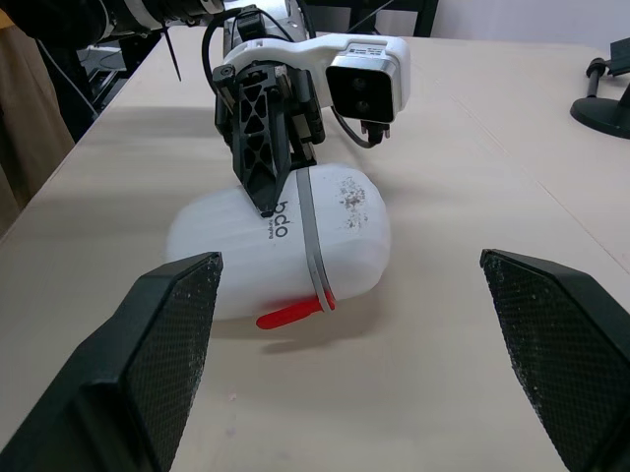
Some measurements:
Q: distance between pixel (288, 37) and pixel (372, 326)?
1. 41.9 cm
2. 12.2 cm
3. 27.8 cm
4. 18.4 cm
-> 4
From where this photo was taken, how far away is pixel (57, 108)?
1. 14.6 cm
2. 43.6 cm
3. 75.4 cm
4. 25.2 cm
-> 3
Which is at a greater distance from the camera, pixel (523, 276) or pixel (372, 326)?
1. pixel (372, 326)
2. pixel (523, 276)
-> 1
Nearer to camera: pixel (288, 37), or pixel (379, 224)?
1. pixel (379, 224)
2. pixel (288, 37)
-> 1
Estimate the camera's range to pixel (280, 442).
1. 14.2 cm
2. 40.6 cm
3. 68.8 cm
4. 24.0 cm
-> 1
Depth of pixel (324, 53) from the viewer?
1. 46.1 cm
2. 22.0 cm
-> 2
